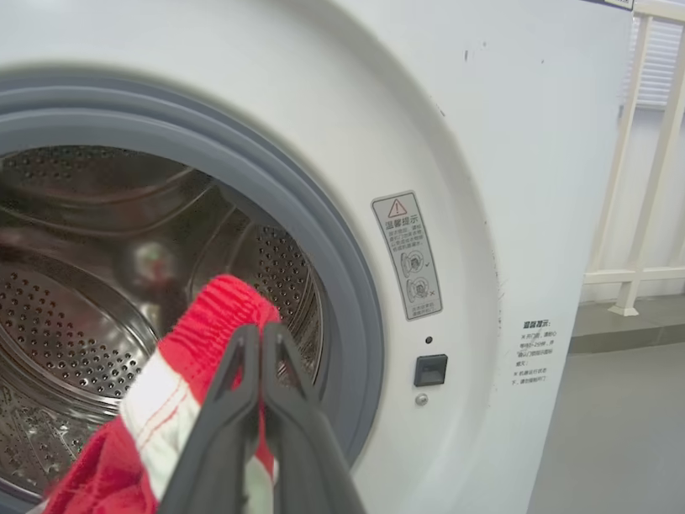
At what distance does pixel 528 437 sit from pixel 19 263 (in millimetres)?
587

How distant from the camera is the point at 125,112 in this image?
0.584 feet

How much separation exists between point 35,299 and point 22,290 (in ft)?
0.066

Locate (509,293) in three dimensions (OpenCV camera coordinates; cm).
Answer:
(9.7, 2.2, 25.8)

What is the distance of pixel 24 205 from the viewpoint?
0.460m

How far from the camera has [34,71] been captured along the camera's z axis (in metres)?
0.160

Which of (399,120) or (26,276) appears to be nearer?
(399,120)

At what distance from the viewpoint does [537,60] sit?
23.1 centimetres

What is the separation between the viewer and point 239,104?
7.74 inches

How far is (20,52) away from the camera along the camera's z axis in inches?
6.15

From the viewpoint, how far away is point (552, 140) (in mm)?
245

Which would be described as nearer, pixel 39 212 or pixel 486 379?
pixel 486 379

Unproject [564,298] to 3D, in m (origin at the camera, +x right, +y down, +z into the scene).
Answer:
(0.136, 0.026, 0.275)

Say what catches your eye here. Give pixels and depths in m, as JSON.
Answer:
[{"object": "washing machine", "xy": [476, 138], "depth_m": 0.228}]

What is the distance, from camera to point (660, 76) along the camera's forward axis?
1.375 m

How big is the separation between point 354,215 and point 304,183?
0.112 ft

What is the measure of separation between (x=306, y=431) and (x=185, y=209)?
49.2cm

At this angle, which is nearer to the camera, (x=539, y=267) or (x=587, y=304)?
(x=539, y=267)
